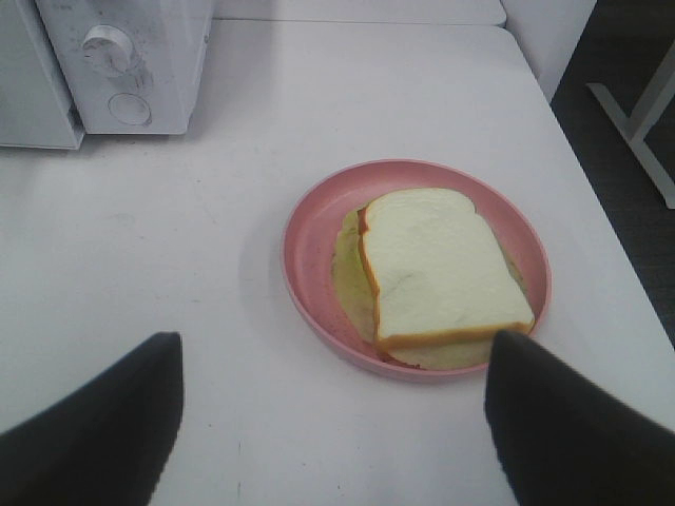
The round button at pixel (128,108) — how wide is it in reality? Use centimetres. Just the number.
3.6
What's the camera's distance to the pink plate at pixel (314,221)? Use centimetres. Just the number.
45.1
Depth of the microwave at pixel (90,65) from the viewer? Use centimetres. Just the number.
44.5
